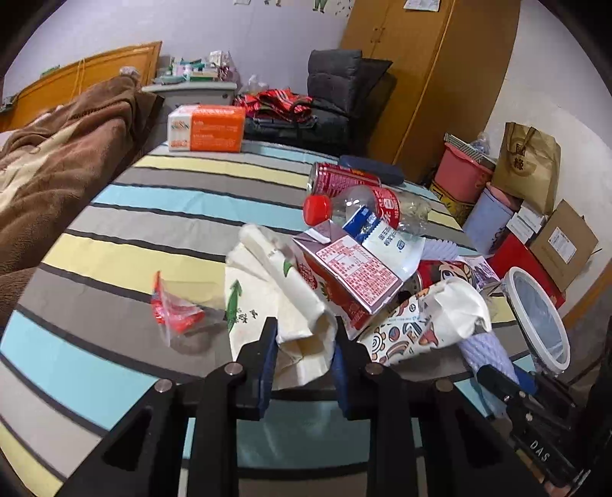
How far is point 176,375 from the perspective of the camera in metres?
0.113

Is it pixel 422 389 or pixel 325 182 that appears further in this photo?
pixel 325 182

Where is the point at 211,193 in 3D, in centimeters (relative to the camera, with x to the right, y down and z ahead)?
(-10.5, -8.2, 25.1)

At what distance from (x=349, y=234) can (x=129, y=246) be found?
18.6 centimetres

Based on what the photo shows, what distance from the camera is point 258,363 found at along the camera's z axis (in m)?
0.082

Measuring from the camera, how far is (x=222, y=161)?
31.6 cm

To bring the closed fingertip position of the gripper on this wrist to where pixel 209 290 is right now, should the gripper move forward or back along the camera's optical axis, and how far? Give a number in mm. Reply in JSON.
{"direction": "forward", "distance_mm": 30}

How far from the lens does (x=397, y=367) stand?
0.153 m

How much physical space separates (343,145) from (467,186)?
0.563 m

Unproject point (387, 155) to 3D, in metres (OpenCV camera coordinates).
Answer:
(0.357, -0.451, 0.863)

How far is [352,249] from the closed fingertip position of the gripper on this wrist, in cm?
5.7

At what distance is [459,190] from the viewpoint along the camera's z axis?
807mm

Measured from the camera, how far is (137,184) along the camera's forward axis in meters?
0.233

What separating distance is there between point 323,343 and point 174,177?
280mm

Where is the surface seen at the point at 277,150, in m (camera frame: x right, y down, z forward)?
(-0.046, -0.207, 0.396)

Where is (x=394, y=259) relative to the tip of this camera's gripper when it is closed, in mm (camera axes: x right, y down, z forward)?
(64, -38, 24)

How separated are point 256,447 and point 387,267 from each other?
133 millimetres

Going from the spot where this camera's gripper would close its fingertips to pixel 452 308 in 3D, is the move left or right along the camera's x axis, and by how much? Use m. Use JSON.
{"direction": "right", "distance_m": 0.078}

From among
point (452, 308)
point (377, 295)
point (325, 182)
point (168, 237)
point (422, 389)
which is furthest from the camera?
point (325, 182)

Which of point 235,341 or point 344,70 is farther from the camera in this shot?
point 344,70

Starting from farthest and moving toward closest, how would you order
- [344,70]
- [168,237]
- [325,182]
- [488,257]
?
[488,257] > [344,70] > [325,182] > [168,237]

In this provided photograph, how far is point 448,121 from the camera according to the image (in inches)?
28.78

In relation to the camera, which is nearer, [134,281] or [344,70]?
[134,281]

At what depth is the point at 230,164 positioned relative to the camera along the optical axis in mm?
313

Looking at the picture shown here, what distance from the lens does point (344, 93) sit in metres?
0.707

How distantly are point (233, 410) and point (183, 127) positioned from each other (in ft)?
1.260

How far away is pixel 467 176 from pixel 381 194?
860 millimetres
